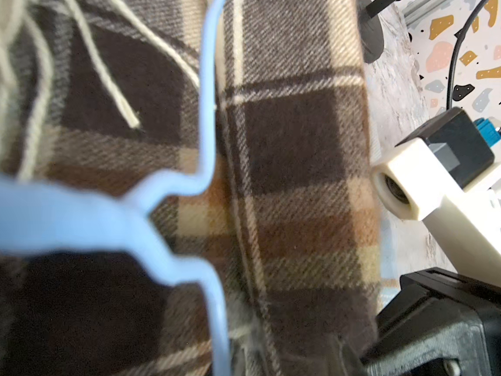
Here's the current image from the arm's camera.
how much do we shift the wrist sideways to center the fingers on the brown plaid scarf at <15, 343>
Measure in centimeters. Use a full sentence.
Relative to the jaws, the side-to-side position of the brown plaid scarf at <15, 343> is 7.2 cm left.
